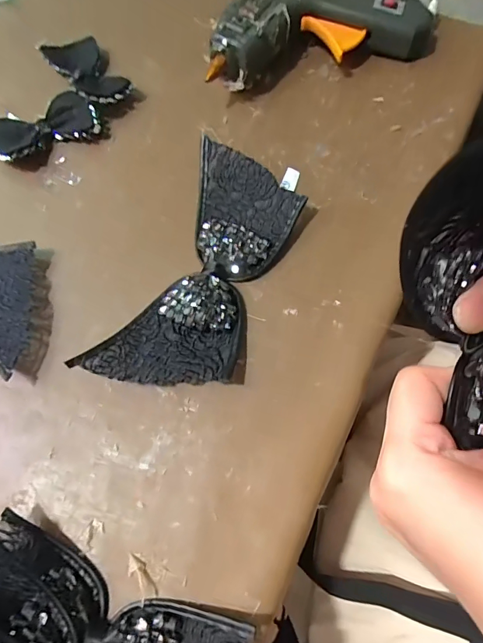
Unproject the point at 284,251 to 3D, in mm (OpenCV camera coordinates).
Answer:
(35, -53, 321)

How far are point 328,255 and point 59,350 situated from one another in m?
0.214

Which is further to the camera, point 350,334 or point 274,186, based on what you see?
point 274,186

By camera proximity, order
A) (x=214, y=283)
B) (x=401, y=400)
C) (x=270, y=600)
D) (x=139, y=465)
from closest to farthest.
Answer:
(x=401, y=400) → (x=270, y=600) → (x=139, y=465) → (x=214, y=283)

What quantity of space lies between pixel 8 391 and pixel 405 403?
27.0cm

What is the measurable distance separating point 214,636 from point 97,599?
0.241 feet

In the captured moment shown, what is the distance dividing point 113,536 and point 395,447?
193mm

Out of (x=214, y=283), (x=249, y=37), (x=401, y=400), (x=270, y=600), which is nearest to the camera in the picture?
(x=401, y=400)

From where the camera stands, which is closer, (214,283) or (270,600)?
(270,600)

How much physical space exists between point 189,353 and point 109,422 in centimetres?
7.2

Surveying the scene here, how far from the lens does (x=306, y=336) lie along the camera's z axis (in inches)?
11.68

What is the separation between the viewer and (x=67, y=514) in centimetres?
25.9

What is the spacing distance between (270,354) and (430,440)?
0.155 meters

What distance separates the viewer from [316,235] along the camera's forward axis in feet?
1.073

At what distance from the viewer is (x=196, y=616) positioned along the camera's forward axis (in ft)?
0.739

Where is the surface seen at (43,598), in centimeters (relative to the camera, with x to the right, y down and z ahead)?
(-11.1, 15.7, 22.5)

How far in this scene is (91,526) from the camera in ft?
0.834

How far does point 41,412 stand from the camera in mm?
290

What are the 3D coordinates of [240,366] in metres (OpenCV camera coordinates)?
(0.000, 0.033, 0.292)

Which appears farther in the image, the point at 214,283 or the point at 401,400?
the point at 214,283

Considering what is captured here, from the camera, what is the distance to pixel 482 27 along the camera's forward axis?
1.331ft

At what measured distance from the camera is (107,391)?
29.1 cm

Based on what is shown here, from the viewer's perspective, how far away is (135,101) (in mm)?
398
